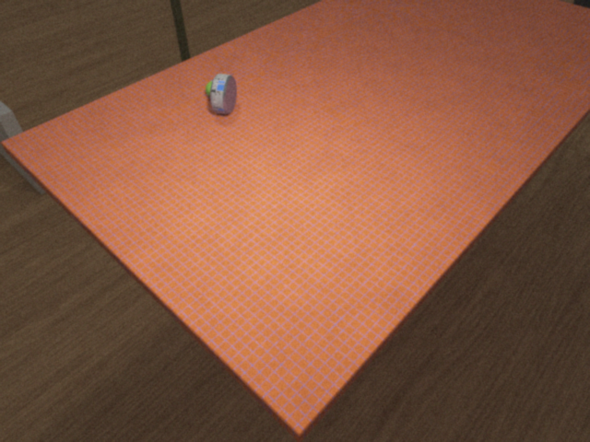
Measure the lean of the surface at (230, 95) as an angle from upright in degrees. 1
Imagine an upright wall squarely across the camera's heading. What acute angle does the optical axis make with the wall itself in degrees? 43
